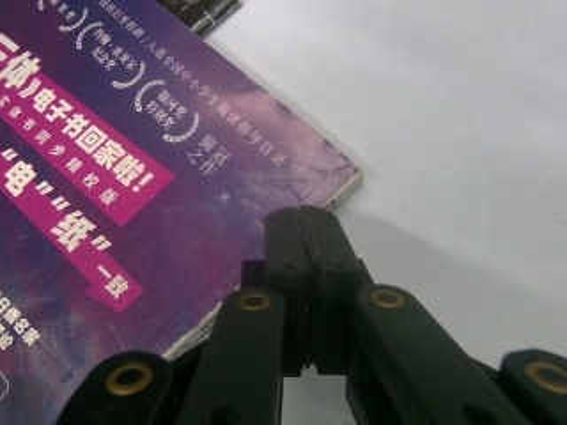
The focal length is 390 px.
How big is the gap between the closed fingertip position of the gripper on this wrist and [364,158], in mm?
33

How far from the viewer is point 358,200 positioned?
0.113 meters

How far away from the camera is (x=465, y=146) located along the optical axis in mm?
115

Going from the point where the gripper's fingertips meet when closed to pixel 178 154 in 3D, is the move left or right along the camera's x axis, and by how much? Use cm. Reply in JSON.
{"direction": "left", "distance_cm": 3.3}

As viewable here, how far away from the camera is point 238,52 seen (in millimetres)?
145

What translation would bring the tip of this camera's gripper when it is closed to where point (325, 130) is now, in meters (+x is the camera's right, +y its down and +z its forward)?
(0.011, -0.033, 0.013)

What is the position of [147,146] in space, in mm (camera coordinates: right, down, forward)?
(-41, -20, 113)

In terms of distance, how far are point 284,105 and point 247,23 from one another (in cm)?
5.0

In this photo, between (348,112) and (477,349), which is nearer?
(477,349)

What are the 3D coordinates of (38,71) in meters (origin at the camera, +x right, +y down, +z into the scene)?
(-0.092, -0.053, 0.138)

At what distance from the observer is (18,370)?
3.74 inches

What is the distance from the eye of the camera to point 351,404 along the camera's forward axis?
70 millimetres

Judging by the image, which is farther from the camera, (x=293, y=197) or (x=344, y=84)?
(x=344, y=84)

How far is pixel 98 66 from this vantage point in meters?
0.132

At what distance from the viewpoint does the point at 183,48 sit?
0.419 feet

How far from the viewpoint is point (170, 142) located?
0.112m

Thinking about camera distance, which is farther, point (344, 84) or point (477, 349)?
point (344, 84)

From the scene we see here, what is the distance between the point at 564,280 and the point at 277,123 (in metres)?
0.083

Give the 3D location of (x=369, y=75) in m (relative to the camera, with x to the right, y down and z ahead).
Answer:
(0.028, -0.046, 0.130)

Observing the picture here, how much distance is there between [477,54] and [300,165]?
72 millimetres

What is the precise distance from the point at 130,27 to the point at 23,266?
0.090 metres

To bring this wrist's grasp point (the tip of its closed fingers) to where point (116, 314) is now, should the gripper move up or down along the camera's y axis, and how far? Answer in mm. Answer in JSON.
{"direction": "down", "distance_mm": 19}

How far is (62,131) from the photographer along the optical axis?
0.124m

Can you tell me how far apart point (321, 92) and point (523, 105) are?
60 millimetres

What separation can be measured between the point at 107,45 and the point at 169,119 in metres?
0.047
